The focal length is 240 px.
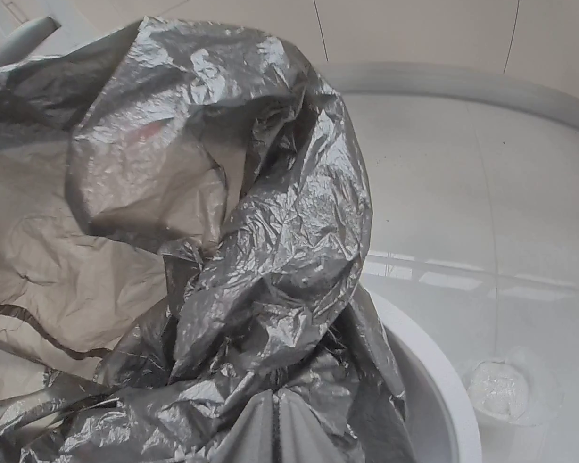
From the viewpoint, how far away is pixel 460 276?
32.8 centimetres

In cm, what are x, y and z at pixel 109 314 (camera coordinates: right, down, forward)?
(-11.5, 5.0, 12.6)

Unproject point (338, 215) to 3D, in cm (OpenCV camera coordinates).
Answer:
(1.8, -0.6, 9.0)

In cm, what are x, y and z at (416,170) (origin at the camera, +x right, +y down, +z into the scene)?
(24.1, -12.0, 44.0)

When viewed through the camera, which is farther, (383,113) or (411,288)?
(383,113)

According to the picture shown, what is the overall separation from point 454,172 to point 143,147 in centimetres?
50.2

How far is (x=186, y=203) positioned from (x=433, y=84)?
0.658 metres

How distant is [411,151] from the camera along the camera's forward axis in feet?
1.524

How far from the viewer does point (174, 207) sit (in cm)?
11.2

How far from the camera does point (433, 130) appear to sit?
48.1cm

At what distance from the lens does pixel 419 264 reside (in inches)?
13.93

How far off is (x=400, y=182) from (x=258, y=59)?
1.309ft

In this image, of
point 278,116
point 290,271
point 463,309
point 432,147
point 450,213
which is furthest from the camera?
point 432,147

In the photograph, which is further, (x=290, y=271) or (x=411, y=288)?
(x=411, y=288)

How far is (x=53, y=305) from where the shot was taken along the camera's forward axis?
0.356 feet

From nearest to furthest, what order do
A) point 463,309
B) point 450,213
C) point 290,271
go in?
point 290,271 → point 463,309 → point 450,213

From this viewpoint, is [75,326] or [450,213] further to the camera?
[450,213]

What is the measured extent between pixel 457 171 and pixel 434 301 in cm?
26.1

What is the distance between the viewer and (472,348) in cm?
27.4

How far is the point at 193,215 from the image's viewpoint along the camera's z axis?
0.111 meters

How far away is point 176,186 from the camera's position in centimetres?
10.7

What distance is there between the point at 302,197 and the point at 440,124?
0.563 metres
